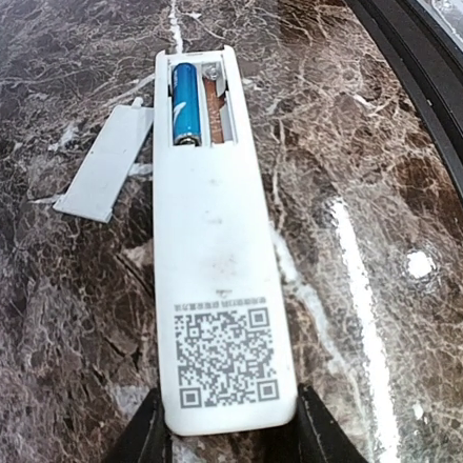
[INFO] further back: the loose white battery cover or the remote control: the loose white battery cover
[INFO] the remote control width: 1.3 inches
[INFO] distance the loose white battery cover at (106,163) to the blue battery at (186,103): 1.8 inches
